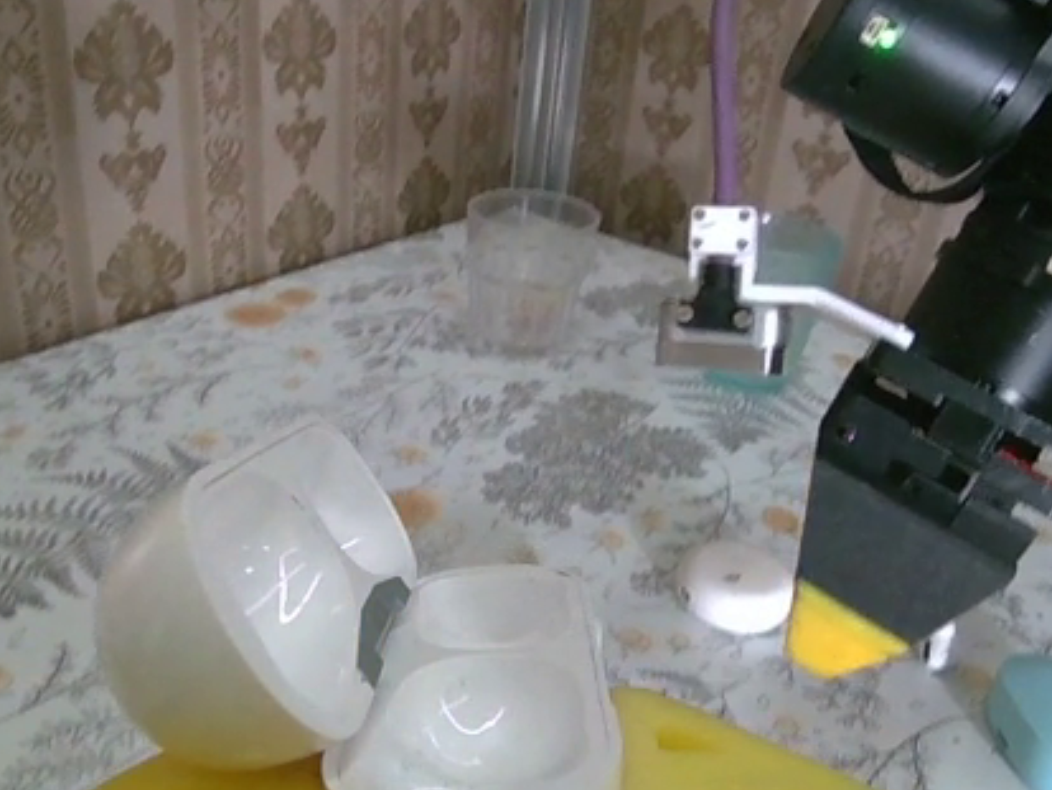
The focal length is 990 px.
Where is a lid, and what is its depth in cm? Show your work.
Pixel: (255, 588)
Opposite edges: (194, 475), (322, 747)
Apparent span = √((322 - 194)² + (747 - 475)²) = 301 px
Real span ≈ 2.0 cm
Depth = focal length · real span / apparent span = 990 · 2.0 / 301 = 6.6 cm
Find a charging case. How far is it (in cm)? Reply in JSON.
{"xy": [468, 768], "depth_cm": 6.5}
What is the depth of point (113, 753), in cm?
33.5
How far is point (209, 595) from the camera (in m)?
0.061
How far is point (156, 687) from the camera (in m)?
0.063
